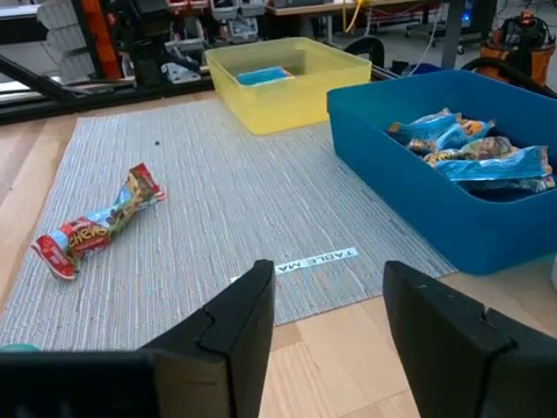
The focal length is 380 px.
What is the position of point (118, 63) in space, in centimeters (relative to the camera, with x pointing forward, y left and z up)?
(75.9, 31.5, 28.9)

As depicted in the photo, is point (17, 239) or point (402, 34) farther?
point (402, 34)

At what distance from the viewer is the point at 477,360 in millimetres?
61

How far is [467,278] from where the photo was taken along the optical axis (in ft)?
0.849

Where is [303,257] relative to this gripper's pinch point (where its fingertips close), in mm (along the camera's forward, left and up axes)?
(184, -5, -18)

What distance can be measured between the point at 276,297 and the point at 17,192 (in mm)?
339

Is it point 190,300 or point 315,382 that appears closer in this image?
point 315,382

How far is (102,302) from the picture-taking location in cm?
27.3

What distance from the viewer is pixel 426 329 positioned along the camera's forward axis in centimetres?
7.9

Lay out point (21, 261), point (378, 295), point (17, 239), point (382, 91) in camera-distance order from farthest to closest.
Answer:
point (382, 91)
point (17, 239)
point (21, 261)
point (378, 295)

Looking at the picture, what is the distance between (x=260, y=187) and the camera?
1.272 ft

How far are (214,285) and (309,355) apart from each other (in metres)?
0.091

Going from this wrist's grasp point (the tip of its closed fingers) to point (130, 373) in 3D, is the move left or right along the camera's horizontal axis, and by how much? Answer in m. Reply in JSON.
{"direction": "left", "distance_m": 0.029}

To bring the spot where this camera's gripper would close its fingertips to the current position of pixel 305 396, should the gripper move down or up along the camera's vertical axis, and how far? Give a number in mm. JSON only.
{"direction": "down", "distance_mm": 81}

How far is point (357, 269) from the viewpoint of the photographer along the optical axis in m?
0.275

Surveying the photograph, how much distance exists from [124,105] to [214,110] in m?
0.173

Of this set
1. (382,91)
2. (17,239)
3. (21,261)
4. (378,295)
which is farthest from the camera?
(382,91)

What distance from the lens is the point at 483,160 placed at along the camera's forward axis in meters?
0.324

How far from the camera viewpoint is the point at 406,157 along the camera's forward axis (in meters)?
0.289

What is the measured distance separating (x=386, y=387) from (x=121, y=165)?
1.268 feet

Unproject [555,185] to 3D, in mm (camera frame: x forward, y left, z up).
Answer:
(340, -259, 22)

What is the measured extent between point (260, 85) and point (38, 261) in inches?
11.75

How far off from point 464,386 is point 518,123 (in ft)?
1.330

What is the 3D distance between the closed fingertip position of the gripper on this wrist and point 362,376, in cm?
12.6

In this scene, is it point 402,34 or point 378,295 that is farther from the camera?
point 402,34

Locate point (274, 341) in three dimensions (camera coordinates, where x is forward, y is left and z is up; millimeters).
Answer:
(231, 2, -81)

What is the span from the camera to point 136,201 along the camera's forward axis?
0.352 metres
